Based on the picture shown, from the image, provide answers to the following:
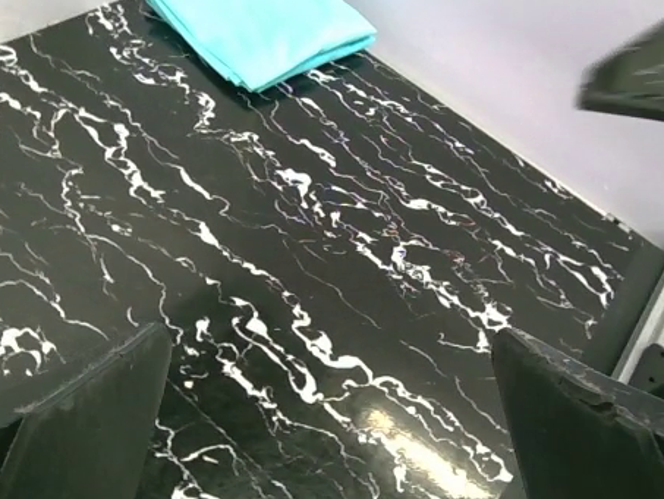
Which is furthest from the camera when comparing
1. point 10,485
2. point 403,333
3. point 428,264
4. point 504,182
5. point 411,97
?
point 411,97

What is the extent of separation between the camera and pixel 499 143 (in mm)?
747

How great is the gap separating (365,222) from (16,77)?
411mm

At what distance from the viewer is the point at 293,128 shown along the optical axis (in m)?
0.675

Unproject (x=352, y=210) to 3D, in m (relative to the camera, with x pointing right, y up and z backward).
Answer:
(0.022, 0.041, -0.620)

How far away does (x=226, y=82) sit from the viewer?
695 millimetres

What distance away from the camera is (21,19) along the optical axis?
0.654 m

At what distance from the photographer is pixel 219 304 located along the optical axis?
1.698ft

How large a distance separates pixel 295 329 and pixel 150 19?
18.32 inches

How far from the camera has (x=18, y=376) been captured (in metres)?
0.441

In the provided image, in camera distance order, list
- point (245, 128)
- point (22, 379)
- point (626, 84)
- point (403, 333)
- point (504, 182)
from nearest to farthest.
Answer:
point (626, 84), point (22, 379), point (403, 333), point (245, 128), point (504, 182)

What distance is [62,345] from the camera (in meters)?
0.464

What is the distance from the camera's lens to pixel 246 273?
54.3 centimetres

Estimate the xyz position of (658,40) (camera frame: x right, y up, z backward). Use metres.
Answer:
(0.121, 0.077, -0.211)

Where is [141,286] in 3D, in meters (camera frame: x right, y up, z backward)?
(-0.170, -0.034, -0.510)

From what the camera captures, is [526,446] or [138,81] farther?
[138,81]

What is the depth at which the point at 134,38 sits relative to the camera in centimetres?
70.6

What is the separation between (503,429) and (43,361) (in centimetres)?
39.5

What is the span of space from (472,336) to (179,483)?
301 millimetres

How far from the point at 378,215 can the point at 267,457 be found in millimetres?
288

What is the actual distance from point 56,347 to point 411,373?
30.4cm

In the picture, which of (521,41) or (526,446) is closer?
(526,446)

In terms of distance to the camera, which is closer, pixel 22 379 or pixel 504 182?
pixel 22 379
